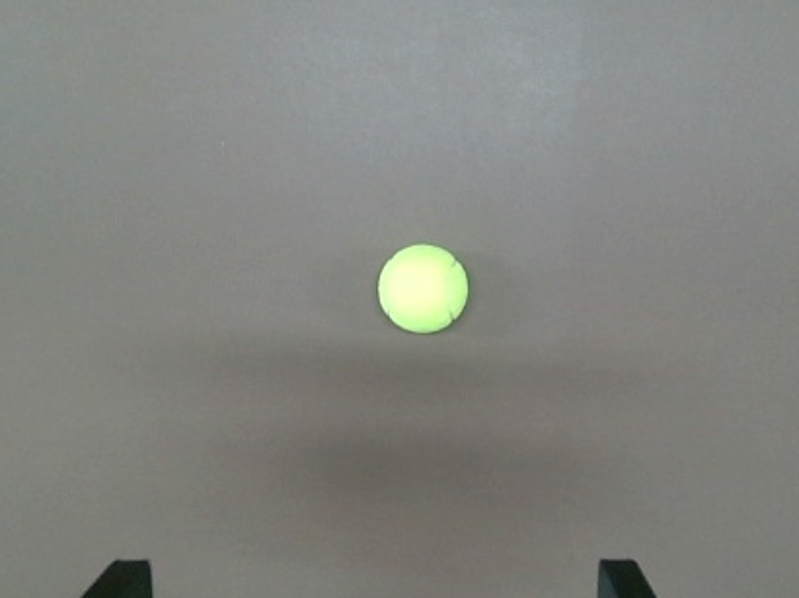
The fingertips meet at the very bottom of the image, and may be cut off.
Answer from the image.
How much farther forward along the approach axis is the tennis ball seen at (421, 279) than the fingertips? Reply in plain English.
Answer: The tennis ball seen at (421, 279) lies ahead of the gripper tips, along the gripper axis, by 38.4 centimetres.
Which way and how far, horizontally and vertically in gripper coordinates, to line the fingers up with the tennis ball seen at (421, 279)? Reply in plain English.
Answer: To line the gripper up with the tennis ball seen at (421, 279) in its own frame, it should move 0.7 centimetres right and 3.4 centimetres up.
